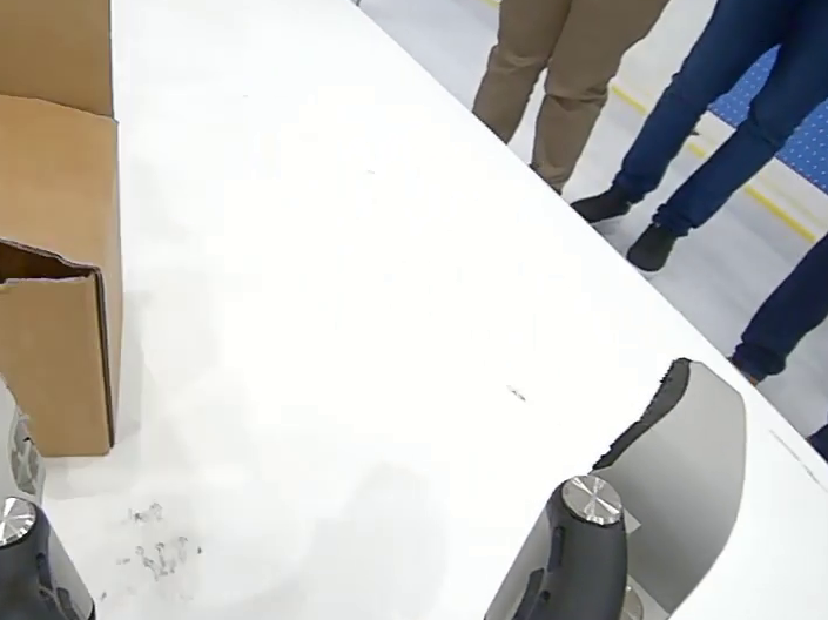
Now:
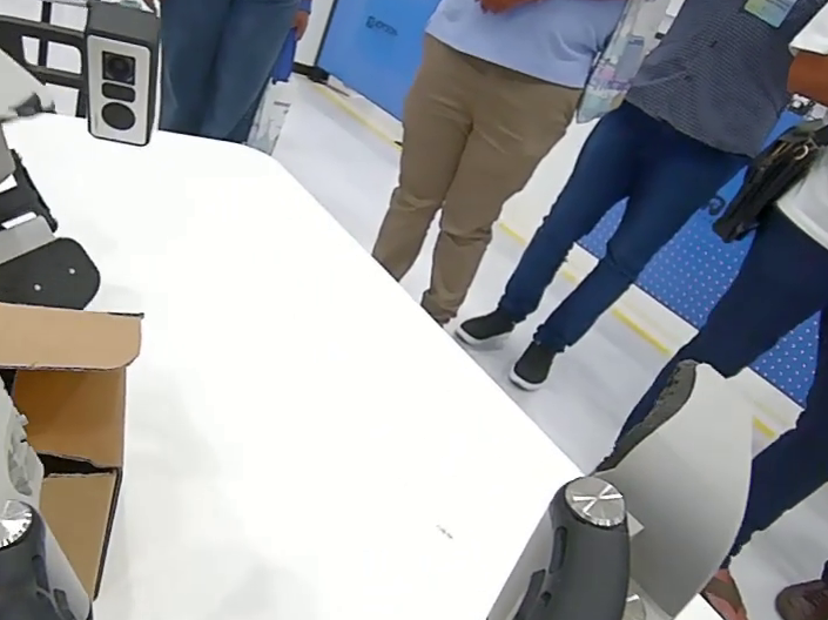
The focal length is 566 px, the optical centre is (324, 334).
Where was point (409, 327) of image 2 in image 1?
[492, 178]
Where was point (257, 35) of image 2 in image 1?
out of view
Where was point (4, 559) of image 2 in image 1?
on the gripper
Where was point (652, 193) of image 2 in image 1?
[810, 38]
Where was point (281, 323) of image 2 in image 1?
[337, 171]
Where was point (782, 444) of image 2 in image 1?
out of view
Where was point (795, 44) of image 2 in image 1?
out of view
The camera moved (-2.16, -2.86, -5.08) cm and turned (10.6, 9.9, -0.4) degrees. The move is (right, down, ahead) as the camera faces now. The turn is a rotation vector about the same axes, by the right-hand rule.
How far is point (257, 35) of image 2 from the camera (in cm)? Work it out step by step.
Match in image 1: out of view, so can't triangulate
Depth by eye ≈ 147.6 cm
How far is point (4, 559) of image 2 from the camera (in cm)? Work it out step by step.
Match in image 1: it moves with the camera, so can't triangulate
Depth by eye ≈ 7.7 cm
